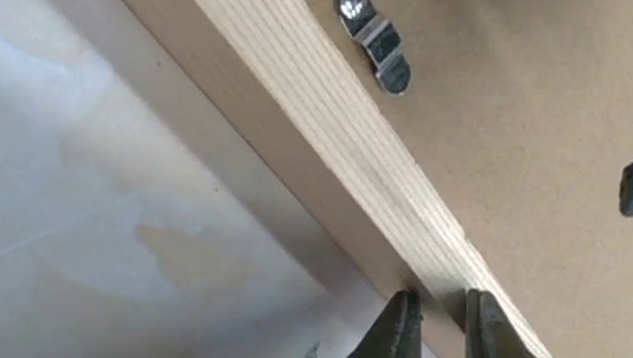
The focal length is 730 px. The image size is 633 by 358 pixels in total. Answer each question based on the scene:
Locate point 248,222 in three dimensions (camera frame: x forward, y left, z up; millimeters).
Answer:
(137, 12, -8)

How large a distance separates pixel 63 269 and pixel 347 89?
5.2cm

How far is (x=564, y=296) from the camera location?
0.620 feet

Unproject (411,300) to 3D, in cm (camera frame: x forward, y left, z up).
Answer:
(13.6, -1.8, -2.3)

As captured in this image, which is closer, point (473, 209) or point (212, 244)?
point (212, 244)

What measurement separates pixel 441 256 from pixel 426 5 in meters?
0.050

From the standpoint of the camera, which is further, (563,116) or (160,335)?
(563,116)

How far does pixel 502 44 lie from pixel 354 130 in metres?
0.056

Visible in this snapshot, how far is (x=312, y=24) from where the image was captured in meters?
0.114

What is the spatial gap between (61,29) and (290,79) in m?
0.033

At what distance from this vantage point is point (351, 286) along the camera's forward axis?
154mm

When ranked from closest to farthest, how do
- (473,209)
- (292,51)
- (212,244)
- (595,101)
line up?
(292,51)
(212,244)
(473,209)
(595,101)

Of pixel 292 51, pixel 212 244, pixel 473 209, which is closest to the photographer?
pixel 292 51

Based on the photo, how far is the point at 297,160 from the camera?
12.7 centimetres

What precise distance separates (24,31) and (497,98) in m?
0.095

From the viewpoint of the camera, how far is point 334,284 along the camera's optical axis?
0.151 m

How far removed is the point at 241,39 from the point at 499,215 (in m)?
0.084

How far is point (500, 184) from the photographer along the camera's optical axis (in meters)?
0.166

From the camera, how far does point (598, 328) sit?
202mm

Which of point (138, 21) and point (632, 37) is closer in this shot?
point (138, 21)

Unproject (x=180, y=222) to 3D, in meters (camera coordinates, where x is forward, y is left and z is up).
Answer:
(0.129, 0.022, -0.008)

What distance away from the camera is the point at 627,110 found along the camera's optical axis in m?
0.193

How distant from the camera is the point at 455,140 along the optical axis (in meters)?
0.155
